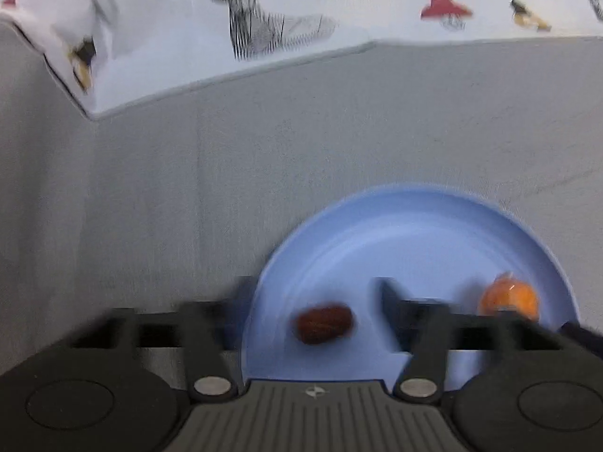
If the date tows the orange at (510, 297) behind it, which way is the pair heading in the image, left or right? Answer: left
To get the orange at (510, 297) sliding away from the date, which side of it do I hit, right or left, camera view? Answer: left
